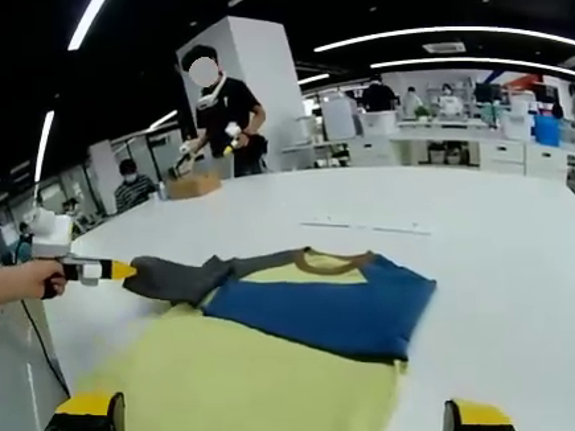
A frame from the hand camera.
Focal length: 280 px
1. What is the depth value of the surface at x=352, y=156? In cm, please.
243 cm.
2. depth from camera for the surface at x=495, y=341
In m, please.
0.21 m.
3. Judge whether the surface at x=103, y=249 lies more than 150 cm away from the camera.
No.
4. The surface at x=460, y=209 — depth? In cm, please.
55 cm.
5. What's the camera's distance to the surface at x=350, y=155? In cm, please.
243 cm.
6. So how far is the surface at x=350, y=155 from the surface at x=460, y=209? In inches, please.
77 in.
